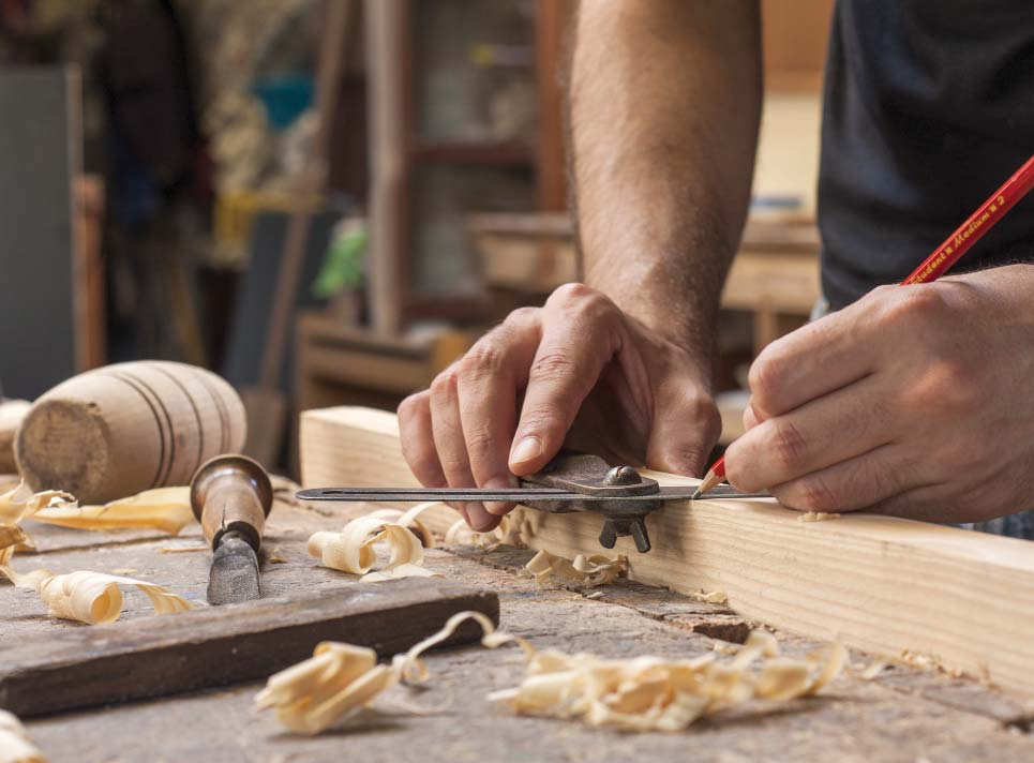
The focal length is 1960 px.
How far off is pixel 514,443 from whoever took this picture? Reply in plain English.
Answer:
81.9 cm or so.
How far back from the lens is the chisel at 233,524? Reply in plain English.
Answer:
Roughly 81.0 cm from the viewpoint.
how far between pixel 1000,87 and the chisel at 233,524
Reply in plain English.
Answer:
Around 40.5 cm, point to point.
